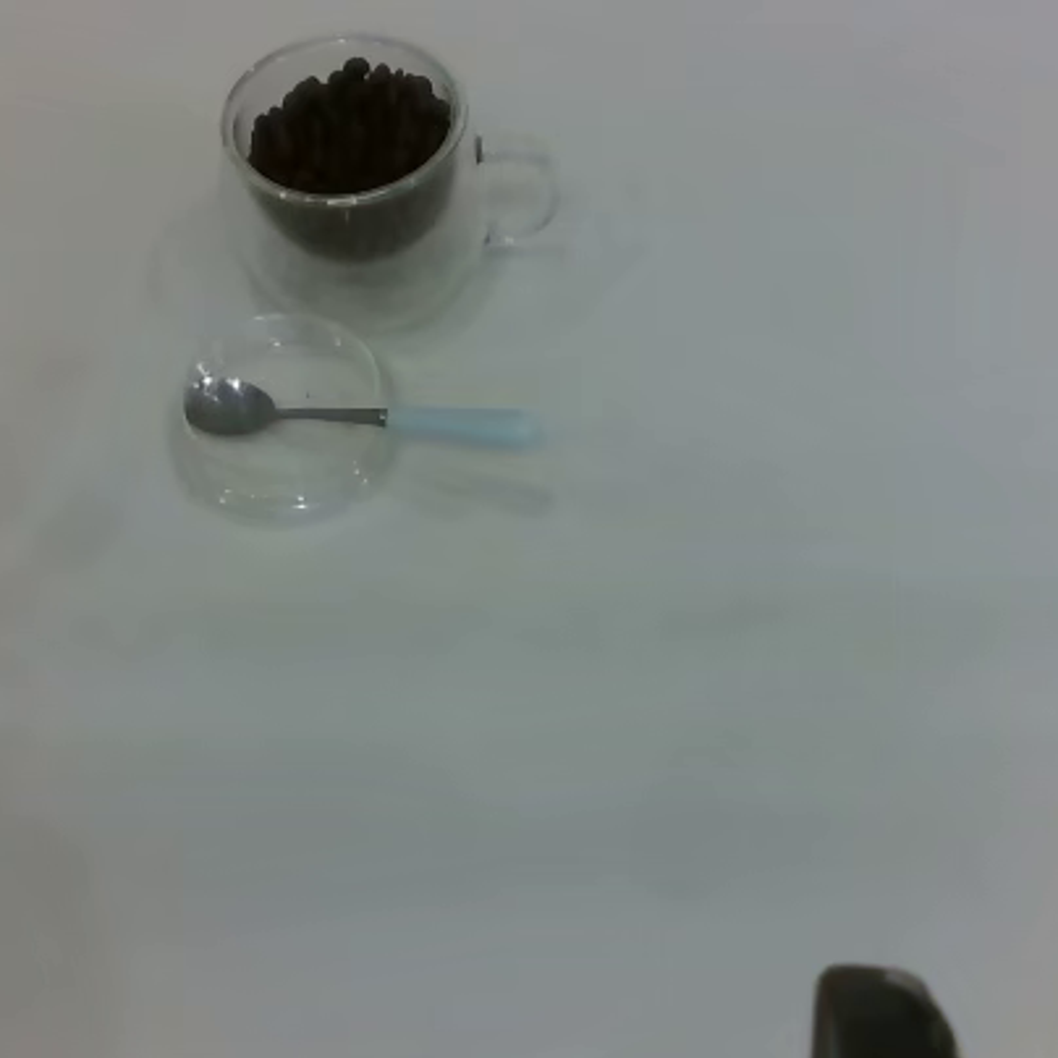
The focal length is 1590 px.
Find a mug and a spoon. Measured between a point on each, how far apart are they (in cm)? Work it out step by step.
Mug: pixel (370, 260), depth ≈ 58.3 cm
Spoon: pixel (223, 407), depth ≈ 57.9 cm
Offset in the image plane ≈ 7.6 cm
Depth offset = 58.3 - 57.9 = 0.4 cm
Straight-line distance = sqrt(offset in the image plane^2 + depth offset^2) = sqrt(7.6^2 + 0.4^2) = 7.6 cm
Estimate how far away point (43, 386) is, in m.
0.591
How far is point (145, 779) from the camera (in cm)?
50.7
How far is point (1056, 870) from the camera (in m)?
0.478
